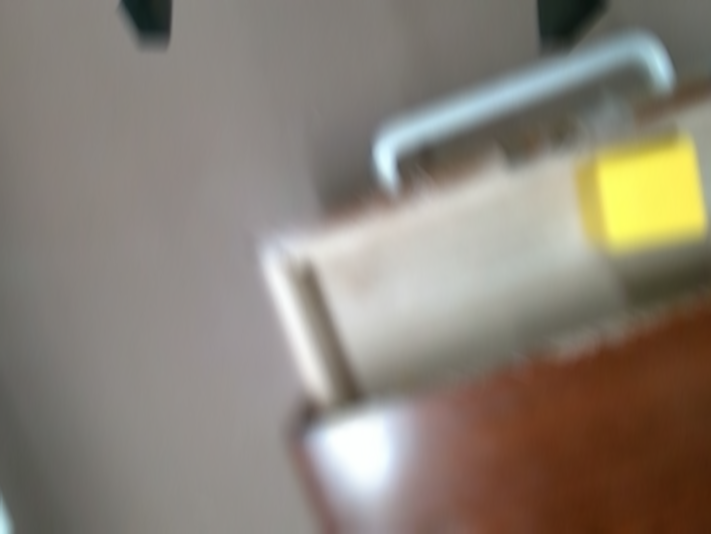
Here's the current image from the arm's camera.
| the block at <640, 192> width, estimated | 0.063 m |
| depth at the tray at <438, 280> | 0.398 m |
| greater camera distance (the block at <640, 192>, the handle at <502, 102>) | The handle |
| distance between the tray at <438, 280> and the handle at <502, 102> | 0.185 m |
